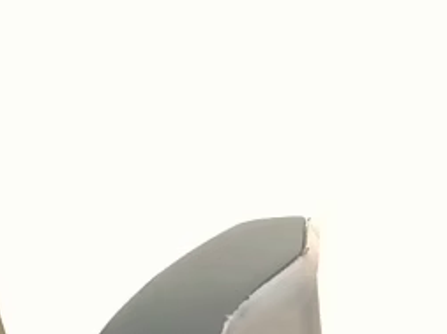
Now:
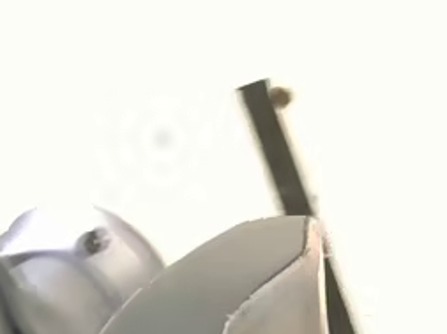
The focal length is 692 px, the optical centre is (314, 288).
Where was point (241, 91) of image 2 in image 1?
out of view
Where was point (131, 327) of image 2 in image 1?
on the gripper
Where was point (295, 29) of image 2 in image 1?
out of view
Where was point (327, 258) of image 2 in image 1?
out of view
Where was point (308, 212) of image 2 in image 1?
out of view
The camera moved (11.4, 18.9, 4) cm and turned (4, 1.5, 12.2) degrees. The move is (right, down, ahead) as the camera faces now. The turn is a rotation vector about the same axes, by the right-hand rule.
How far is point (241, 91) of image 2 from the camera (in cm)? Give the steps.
Match in image 1: out of view, so can't triangulate
Depth by eye ≈ 29.5 cm
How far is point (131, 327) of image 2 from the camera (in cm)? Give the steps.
Match in image 1: it moves with the camera, so can't triangulate
Depth by eye ≈ 9.0 cm
